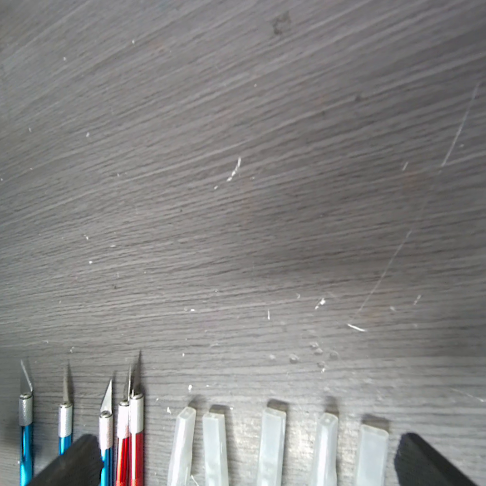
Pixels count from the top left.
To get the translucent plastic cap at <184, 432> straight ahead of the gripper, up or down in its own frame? down
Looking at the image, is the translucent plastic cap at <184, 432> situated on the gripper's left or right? left
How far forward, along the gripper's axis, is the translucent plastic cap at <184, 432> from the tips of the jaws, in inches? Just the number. 2.1
